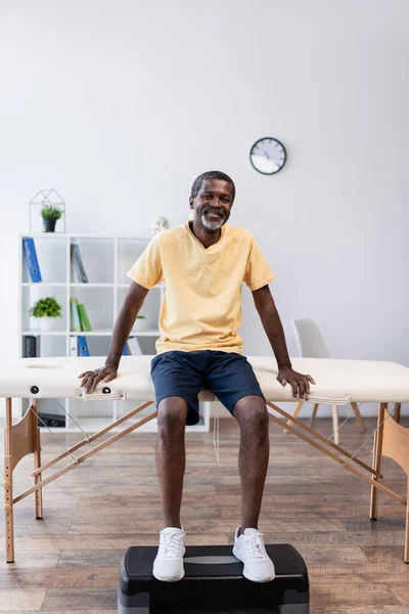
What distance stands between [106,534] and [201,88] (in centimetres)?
261

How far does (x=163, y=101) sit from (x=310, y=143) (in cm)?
91

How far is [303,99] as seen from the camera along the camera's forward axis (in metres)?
3.77

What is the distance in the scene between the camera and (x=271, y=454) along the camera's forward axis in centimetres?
311

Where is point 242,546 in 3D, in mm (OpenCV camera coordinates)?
(99, 619, 1638)

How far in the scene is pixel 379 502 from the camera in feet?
8.09

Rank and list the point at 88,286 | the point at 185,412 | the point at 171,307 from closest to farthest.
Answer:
1. the point at 185,412
2. the point at 171,307
3. the point at 88,286

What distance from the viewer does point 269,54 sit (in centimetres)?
374

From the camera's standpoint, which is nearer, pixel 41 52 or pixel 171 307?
pixel 171 307

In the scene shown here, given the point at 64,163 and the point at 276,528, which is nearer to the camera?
the point at 276,528

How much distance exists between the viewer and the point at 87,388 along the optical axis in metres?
1.87

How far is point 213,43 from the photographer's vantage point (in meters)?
3.71

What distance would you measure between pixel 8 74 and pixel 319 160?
188cm

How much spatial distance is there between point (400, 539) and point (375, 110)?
261cm

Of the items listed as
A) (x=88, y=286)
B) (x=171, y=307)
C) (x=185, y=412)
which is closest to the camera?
(x=185, y=412)

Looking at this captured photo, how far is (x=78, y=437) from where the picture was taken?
3379mm

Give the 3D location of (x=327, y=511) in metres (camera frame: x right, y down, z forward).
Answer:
(0.46, 0.76, 2.35)

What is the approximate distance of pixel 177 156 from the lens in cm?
374

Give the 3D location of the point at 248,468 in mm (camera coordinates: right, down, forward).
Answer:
(119, 432, 1699)

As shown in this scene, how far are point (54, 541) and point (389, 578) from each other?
1.04 m

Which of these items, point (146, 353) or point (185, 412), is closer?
point (185, 412)

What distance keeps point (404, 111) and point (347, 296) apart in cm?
116

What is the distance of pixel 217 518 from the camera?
2.26m
